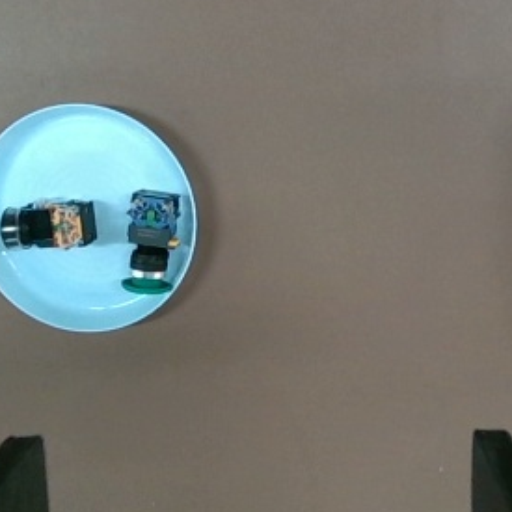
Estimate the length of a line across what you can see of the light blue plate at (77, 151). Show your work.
Physical span ≈ 18.3 cm
Edge pixels: (81, 105), (81, 330)
Apparent span = 330 - 105 = 225 px
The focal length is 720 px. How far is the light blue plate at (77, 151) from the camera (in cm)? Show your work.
Depth = focal length * physical span / apparent span = 720 * 18.3 / 225 = 58.6 cm
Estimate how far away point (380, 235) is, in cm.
57.3
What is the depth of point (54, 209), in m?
0.56
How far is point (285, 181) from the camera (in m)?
0.57
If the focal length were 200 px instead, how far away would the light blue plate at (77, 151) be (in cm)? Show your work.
Depth = focal length * physical span / apparent span = 200 * 18.3 / 225 = 16.3 cm
